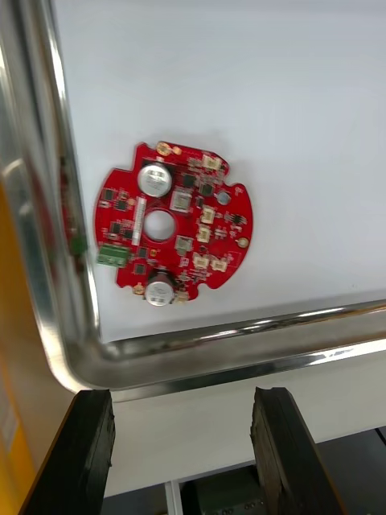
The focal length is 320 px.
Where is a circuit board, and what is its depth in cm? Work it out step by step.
Position in the image: (173, 224)
Opposite edges: (155, 305), (189, 148)
Size in pixels = √((189 − 155)² + (305 − 148)²) = 161 px
Real size ≈ 8.8 cm
Distance from the camera = focal length × real size ÷ size in pixels = 320 × 8.8 ÷ 161 = 17.5 cm
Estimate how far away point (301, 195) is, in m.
0.20
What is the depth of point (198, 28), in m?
0.16
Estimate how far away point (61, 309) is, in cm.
16.9
